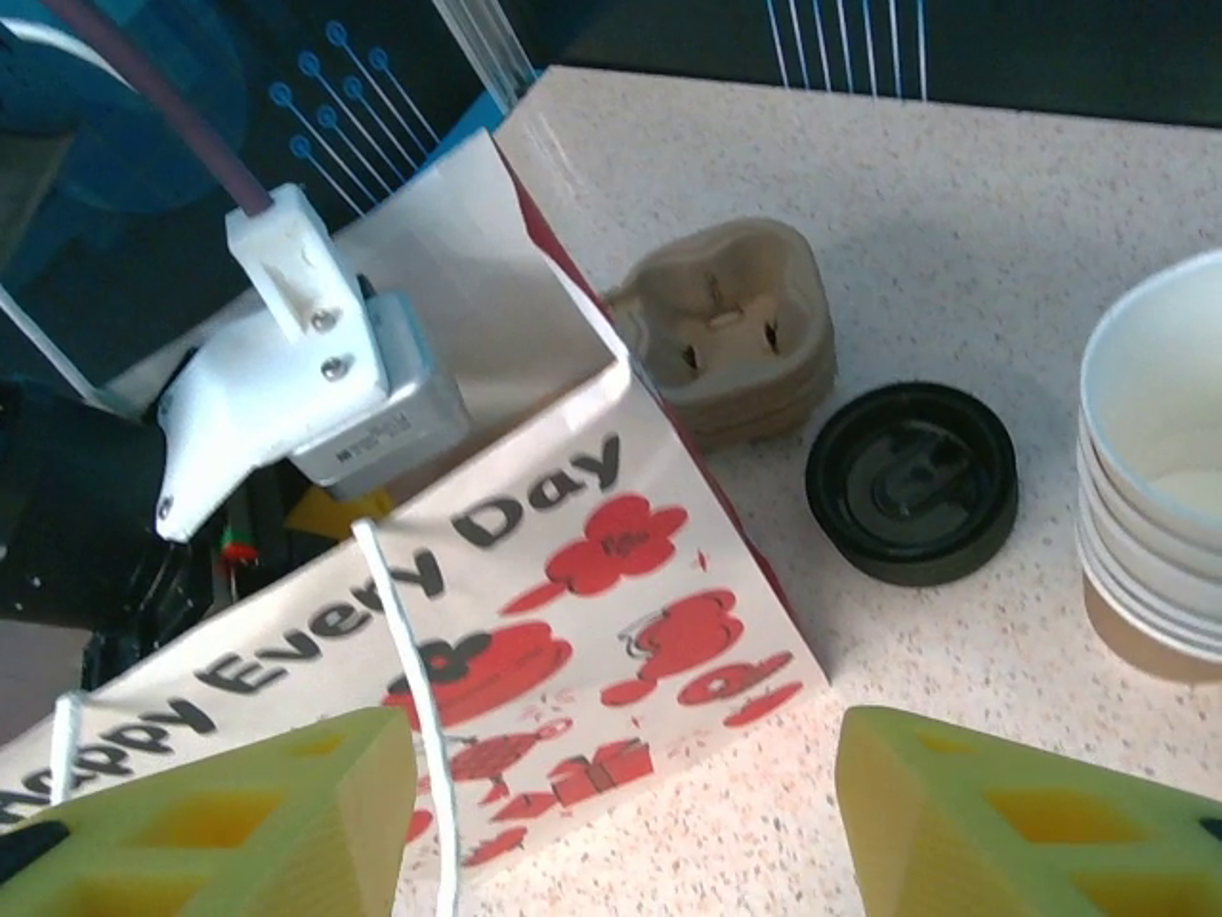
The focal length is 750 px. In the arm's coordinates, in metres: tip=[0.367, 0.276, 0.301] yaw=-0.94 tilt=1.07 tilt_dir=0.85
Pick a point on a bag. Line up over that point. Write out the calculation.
Bag: pixel (573, 554)
Where the gripper would land: (870, 881)
Offset right in the image ≈ -0.042 m
Offset up in the image ≈ 0.065 m
Image right, in the arm's axes = (cos(yaw), sin(yaw)) = (cos(-0.94), sin(-0.94)) = (0.590, -0.808)
Image up, in the arm's axes = (-sin(yaw), cos(yaw)) = (0.808, 0.590)
Move = offset right × image right + offset up × image up = -0.042 × (0.590, -0.808) + 0.065 × (0.808, 0.590) = (0.028, 0.072) m
New position = tip + move = (0.367, 0.276) + (0.028, 0.072) = (0.395, 0.348) m
Length of the move = √(0.028² + 0.072²) = 0.077 m
Lined up already (within 0.02 m)? 0.077 ≥ 0.02, so no
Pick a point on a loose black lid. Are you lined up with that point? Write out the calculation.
Loose black lid: pixel (911, 478)
Where the gripper would land: (870, 881)
Offset right in the image ≈ 0.051 m
Offset up in the image ≈ 0.162 m
Image right, in the arm's axes = (cos(yaw), sin(yaw)) = (cos(-0.94), sin(-0.94)) = (0.590, -0.808)
Image up, in the arm's axes = (-sin(yaw), cos(yaw)) = (0.808, 0.590)
Move = offset right × image right + offset up × image up = 0.051 × (0.590, -0.808) + 0.162 × (0.808, 0.590) = (0.161, 0.054) m
New position = tip + move = (0.367, 0.276) + (0.161, 0.054) = (0.528, 0.330) m
Length of the move = √(0.161² + 0.054²) = 0.170 m
Lined up (within 0.02 m)? 0.170 ≥ 0.02, so no
